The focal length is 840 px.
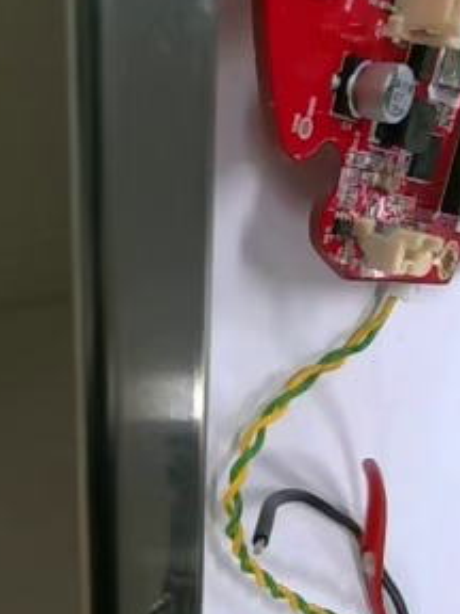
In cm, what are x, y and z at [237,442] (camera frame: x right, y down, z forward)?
(0.1, 2.3, 14.5)

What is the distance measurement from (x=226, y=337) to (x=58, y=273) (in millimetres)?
34

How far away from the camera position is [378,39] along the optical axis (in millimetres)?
128

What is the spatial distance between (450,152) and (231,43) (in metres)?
0.049

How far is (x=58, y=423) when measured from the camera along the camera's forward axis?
12.0 cm

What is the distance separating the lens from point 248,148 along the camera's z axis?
0.129 m

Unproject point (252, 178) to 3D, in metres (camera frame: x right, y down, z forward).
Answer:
(0.003, -0.020, 0.131)

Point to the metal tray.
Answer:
(152, 75)

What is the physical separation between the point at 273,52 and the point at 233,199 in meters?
0.024

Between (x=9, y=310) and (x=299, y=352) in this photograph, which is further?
(x=299, y=352)

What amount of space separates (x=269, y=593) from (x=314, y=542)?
1.4cm

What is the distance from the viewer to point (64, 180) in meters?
0.109

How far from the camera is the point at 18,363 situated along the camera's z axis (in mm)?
112

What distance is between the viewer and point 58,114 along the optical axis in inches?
4.18

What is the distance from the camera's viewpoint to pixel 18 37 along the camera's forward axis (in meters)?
0.100

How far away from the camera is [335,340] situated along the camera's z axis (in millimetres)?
157
